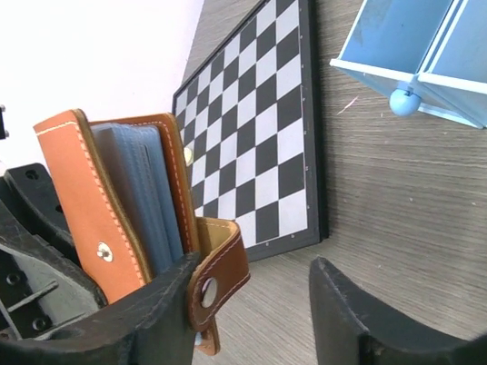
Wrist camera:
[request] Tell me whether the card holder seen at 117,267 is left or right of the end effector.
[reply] Left, I think.
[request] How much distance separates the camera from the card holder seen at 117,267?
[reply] I'd estimate 15.3 centimetres.
